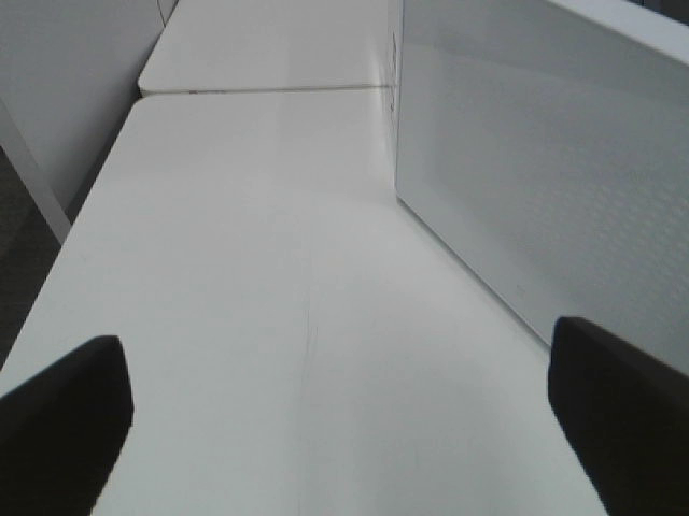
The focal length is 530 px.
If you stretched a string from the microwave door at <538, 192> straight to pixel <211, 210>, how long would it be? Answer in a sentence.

Between the microwave door at <538, 192> and pixel <211, 210>, the distance is 13.2 inches.

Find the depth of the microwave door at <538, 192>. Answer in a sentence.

The distance from the camera to the microwave door at <538, 192> is 14.6 inches.

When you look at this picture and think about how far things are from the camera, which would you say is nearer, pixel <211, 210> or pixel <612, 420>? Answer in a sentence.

In the depth comparison of pixel <211, 210> and pixel <612, 420>, the closer one is pixel <612, 420>.

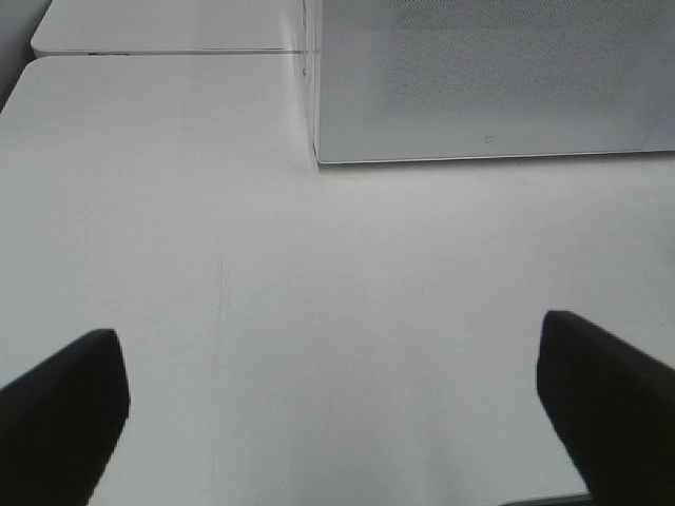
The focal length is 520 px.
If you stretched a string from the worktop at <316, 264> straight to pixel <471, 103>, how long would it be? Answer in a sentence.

Between the worktop at <316, 264> and pixel <471, 103>, the distance is 8.4 inches.

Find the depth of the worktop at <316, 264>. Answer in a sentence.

The distance from the camera to the worktop at <316, 264> is 18.1 inches.

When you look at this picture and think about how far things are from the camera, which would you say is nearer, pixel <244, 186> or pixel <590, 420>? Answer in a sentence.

In the depth comparison of pixel <244, 186> and pixel <590, 420>, the closer one is pixel <590, 420>.

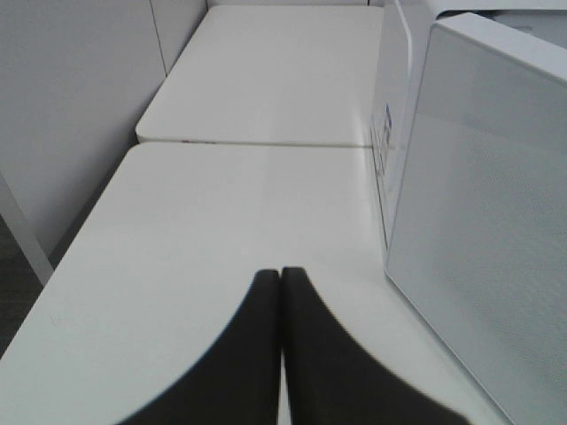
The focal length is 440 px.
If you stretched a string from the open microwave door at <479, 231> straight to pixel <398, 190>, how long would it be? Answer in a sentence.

Between the open microwave door at <479, 231> and pixel <398, 190>, the distance is 3.4 inches.

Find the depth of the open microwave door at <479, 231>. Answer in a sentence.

The distance from the camera to the open microwave door at <479, 231> is 11.7 inches.

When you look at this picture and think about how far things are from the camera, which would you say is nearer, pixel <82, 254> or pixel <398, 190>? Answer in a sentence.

In the depth comparison of pixel <82, 254> and pixel <398, 190>, the closer one is pixel <398, 190>.

